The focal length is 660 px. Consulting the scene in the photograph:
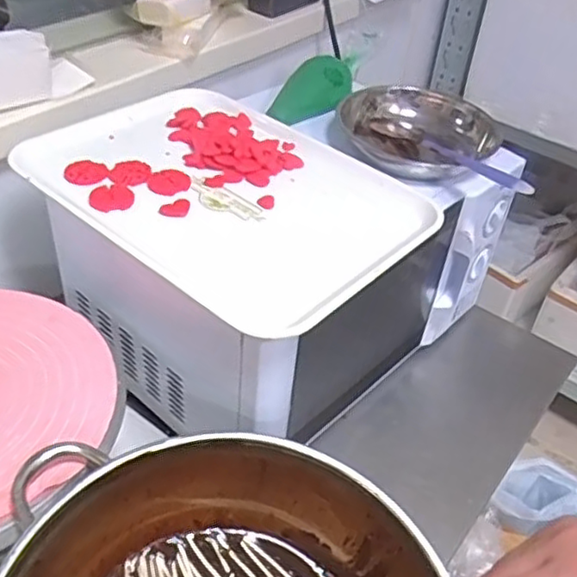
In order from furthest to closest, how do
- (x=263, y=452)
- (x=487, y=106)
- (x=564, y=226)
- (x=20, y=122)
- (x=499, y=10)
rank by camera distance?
(x=564, y=226) > (x=487, y=106) > (x=499, y=10) > (x=20, y=122) > (x=263, y=452)

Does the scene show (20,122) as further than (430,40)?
No

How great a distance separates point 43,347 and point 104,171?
18.3 cm

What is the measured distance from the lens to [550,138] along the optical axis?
1.36 meters

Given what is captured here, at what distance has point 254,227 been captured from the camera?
25.01 inches

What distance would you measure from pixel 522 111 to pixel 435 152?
71.4cm

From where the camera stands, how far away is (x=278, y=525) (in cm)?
61.4

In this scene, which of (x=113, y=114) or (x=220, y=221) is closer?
(x=220, y=221)

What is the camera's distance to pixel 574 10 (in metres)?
1.13

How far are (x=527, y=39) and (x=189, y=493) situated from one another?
105.2 cm

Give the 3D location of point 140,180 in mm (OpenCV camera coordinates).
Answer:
(-147, -107, 661)

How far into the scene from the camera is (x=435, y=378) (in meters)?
0.88

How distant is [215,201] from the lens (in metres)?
0.65

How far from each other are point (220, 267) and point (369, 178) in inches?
8.87

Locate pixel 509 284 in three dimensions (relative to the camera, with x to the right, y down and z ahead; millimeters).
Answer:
(574, -10, 1704)

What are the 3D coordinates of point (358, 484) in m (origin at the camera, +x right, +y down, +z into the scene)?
(0.062, 0.174, 0.585)

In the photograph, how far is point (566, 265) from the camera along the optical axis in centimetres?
173.0

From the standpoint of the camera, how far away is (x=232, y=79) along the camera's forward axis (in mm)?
961

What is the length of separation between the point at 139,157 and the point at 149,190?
0.249ft

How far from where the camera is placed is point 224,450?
0.58 metres

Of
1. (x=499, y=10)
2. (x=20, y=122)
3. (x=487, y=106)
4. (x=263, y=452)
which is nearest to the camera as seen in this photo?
(x=263, y=452)

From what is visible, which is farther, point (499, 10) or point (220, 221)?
point (499, 10)

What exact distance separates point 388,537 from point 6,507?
12.52 inches
